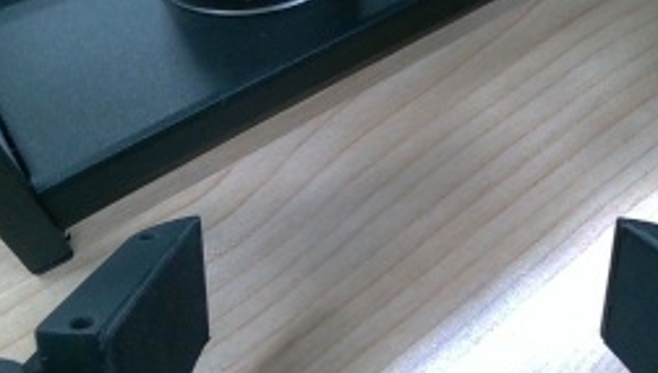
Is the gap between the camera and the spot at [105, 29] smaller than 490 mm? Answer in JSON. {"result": true}
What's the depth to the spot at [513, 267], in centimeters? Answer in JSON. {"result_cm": 18.8}
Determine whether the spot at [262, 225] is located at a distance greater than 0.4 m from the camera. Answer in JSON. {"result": false}
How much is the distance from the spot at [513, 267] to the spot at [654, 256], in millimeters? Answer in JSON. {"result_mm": 102}
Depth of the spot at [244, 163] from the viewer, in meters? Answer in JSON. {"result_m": 0.229}
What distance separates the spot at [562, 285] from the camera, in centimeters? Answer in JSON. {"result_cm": 18.2}
